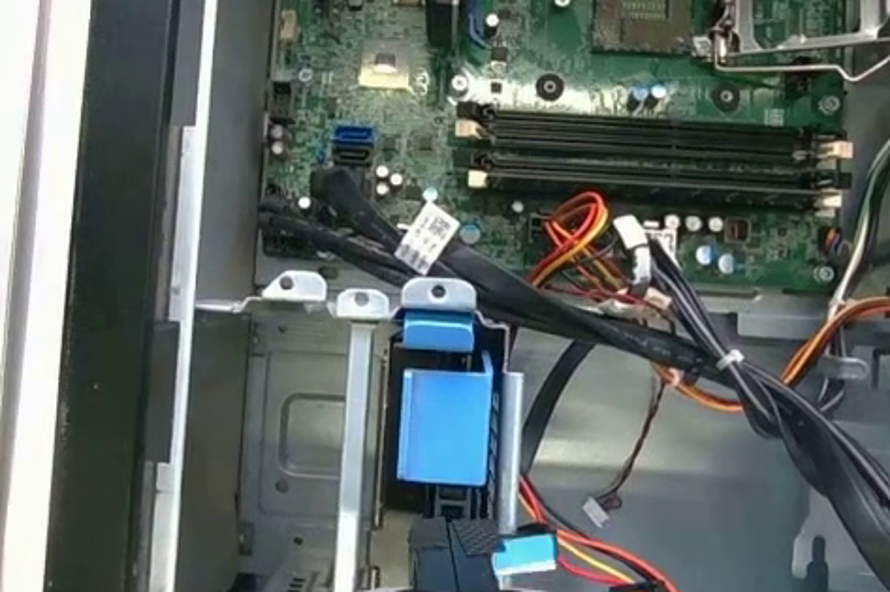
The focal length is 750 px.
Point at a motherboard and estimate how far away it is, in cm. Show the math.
Location: (542, 4)
Edges: (277, 12), (846, 51)
Apparent size = sqrt((846 - 277)^2 + (51 - 12)^2) = 570 px
True size: about 23.7 cm
Distance = focal length * true size / apparent size = 750 * 23.7 / 570 = 31.2 cm
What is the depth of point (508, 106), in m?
0.320
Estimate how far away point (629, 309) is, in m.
0.259
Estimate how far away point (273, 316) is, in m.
0.332
